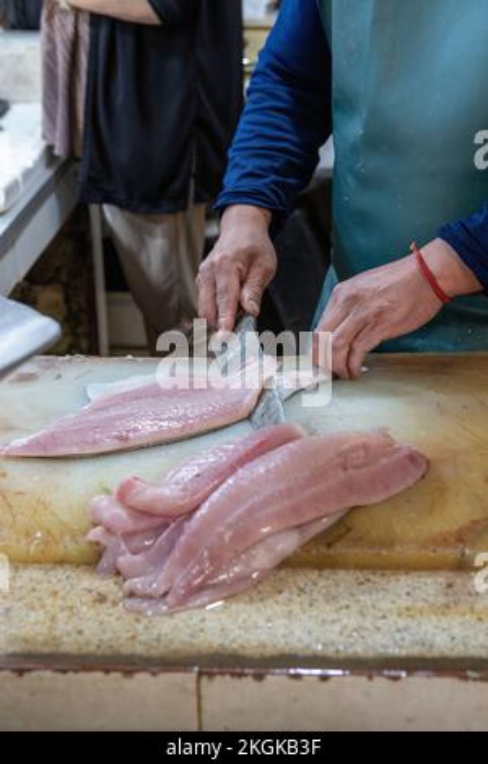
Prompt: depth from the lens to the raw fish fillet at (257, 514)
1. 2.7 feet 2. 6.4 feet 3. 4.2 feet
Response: 3

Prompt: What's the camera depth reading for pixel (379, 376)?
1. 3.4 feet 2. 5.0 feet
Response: 2

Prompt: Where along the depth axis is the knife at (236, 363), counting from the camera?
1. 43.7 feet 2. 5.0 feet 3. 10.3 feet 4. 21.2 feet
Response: 2

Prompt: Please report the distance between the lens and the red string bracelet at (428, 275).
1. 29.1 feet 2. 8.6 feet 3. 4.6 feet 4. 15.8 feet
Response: 3

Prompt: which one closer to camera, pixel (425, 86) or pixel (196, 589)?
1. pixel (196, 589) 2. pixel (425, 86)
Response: 1

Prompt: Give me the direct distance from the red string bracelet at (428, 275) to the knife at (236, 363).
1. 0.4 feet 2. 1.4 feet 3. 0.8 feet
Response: 3

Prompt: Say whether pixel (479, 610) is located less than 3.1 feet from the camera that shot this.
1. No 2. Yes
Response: 1

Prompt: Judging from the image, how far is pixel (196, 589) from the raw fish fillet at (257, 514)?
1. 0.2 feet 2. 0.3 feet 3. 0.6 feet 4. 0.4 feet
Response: 2

